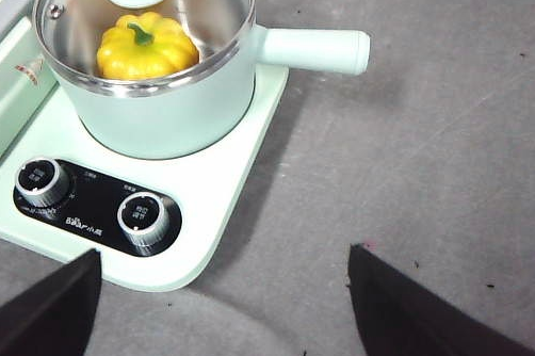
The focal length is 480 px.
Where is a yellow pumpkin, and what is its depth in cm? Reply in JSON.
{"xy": [147, 49], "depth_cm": 36.9}
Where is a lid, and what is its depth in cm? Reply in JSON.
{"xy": [149, 3], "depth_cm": 31.7}
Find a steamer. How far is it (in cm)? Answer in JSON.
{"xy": [167, 112], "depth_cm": 32.4}
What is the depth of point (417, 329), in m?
0.084
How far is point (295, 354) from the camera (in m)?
0.343
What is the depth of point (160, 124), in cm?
33.5
